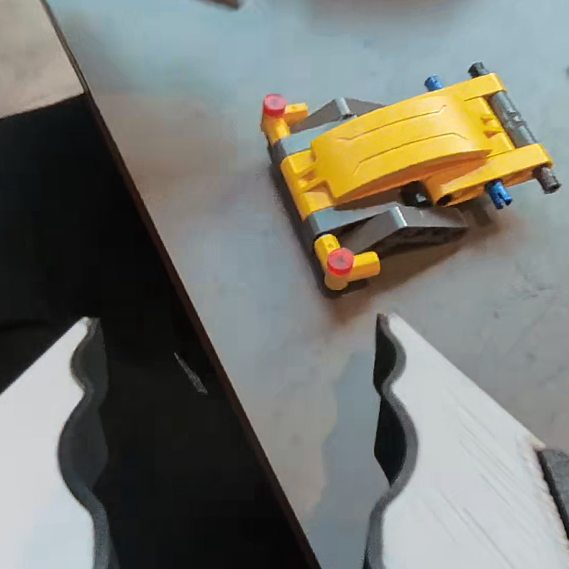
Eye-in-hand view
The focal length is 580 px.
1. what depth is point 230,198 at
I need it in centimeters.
21.4
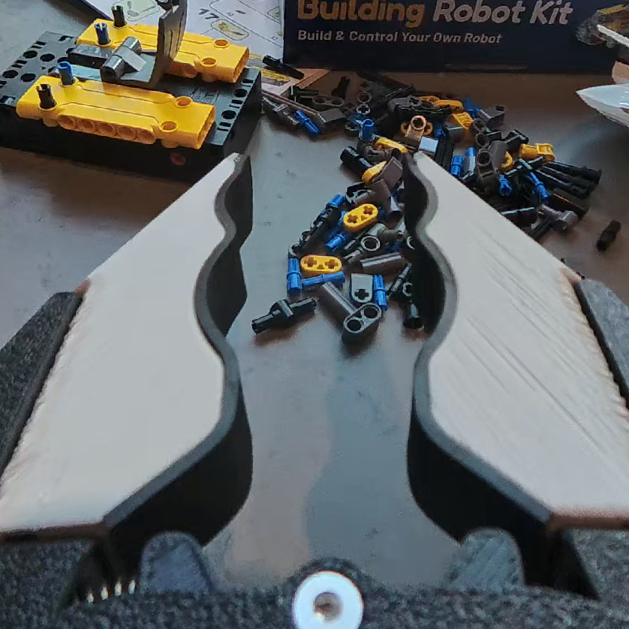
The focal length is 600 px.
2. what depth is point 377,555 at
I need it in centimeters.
17.7
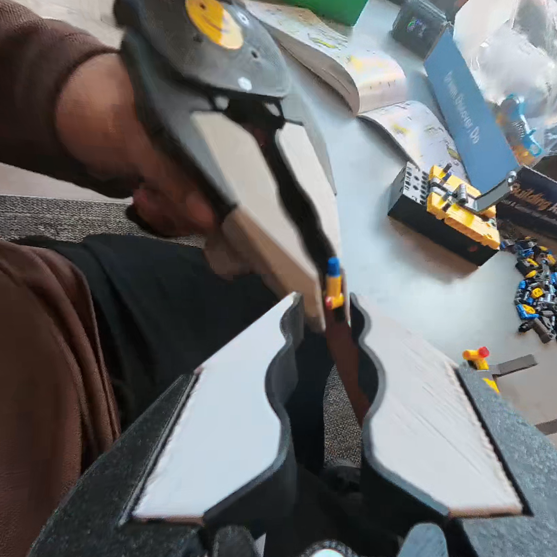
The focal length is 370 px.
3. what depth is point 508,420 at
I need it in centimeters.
7.1
